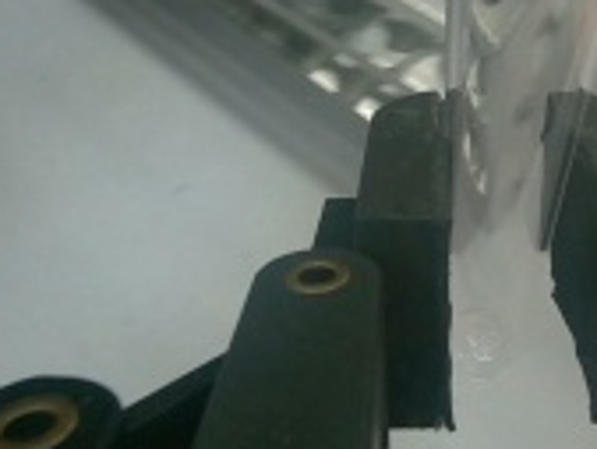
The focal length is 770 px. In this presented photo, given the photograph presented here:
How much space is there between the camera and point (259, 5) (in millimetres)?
236

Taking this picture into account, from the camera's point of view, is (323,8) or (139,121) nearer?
(323,8)

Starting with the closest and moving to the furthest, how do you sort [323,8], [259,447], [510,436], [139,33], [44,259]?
[259,447] → [510,436] → [323,8] → [44,259] → [139,33]

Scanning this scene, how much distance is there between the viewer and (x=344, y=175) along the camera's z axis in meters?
0.23

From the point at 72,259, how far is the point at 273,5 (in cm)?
9.4

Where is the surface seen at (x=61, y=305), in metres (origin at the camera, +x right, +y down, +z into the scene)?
(-0.064, 0.022, 0.230)

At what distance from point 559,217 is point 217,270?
0.482 feet

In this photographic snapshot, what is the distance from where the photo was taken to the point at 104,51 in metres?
0.28

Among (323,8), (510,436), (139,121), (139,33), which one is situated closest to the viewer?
(510,436)

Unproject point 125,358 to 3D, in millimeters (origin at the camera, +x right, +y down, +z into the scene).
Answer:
(-44, 35, 216)

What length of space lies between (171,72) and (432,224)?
0.21 metres

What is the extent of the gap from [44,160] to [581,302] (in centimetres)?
21.2

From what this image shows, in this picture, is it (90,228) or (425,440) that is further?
(90,228)

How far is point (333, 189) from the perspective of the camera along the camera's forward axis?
0.23 metres

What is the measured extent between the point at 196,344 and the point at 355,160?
0.227 feet

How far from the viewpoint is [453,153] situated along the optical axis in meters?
0.09

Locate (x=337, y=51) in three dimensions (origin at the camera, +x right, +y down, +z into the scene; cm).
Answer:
(1.1, -4.8, 21.2)

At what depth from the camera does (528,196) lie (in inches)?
3.32

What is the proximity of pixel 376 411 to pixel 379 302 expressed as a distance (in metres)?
0.01

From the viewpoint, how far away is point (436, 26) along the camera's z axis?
160mm

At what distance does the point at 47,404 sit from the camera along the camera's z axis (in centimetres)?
6.7

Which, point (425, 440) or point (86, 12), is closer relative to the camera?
point (425, 440)

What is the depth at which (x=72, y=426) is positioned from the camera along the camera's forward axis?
0.07m
